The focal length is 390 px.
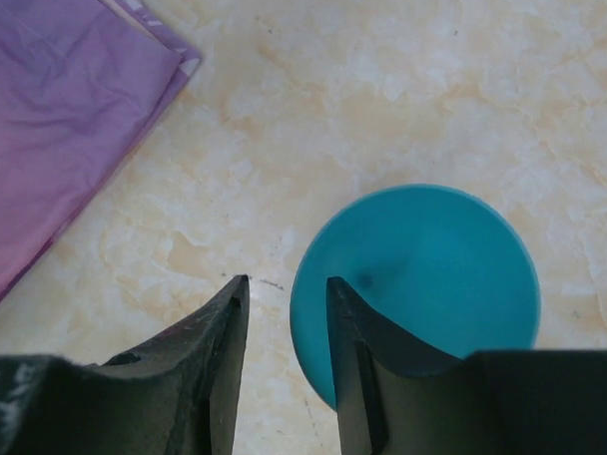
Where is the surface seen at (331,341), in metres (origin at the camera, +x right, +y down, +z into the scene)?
(0.009, 0.038, 0.128)

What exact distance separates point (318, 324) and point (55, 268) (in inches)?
10.16

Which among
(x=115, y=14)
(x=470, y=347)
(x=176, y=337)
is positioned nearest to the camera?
(x=176, y=337)

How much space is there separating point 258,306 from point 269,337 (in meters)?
0.025

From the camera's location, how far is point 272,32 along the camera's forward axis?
0.303m

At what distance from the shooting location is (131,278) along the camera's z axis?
296mm

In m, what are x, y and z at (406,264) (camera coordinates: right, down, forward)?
(0.037, 0.013, 0.140)

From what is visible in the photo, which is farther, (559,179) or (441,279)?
(559,179)

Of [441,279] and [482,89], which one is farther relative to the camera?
[482,89]

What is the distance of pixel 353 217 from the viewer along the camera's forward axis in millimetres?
131

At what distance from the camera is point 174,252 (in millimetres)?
297

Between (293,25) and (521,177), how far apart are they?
210 millimetres

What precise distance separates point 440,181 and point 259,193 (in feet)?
0.451

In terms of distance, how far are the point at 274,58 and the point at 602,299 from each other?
0.307 meters

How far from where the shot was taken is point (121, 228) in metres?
0.298

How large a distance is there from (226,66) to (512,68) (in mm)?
220

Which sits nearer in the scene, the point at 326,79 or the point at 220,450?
the point at 220,450

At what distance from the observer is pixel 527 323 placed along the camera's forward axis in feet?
0.414

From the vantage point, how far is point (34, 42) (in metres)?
0.284

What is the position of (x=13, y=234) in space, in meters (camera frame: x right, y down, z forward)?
(-0.211, 0.005, 0.279)

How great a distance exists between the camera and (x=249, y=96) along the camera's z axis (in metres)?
0.301

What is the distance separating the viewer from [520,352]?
3.5cm

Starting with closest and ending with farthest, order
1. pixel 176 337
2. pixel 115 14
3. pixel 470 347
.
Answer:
pixel 176 337 → pixel 470 347 → pixel 115 14
